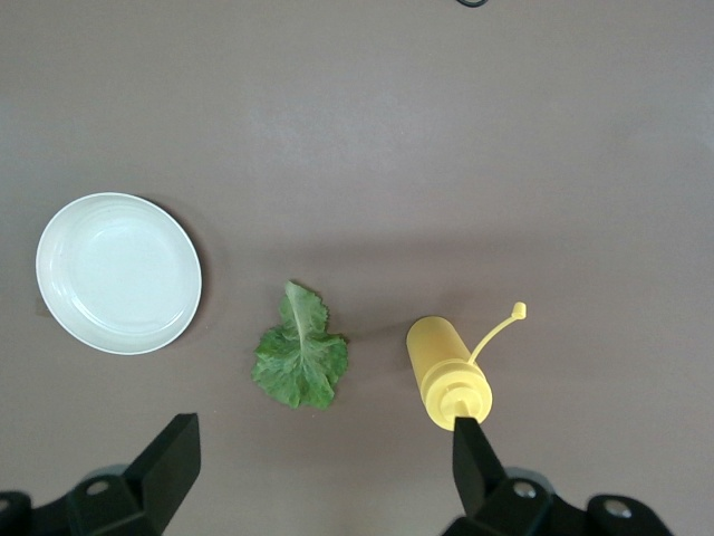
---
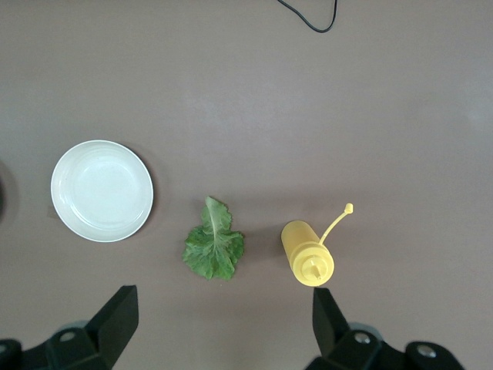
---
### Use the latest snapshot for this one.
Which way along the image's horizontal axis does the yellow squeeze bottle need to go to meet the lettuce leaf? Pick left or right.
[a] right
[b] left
[b]

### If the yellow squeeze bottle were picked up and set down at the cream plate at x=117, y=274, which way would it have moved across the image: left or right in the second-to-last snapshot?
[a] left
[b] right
[a]

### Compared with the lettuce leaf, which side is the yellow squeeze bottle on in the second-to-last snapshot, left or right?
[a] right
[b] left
[a]

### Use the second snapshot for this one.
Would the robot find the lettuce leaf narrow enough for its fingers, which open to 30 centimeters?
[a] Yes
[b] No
[a]

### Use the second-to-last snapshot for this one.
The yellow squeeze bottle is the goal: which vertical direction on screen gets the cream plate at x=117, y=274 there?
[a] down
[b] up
[a]

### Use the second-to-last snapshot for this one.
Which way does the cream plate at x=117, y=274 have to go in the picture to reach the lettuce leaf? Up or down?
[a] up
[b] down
[b]

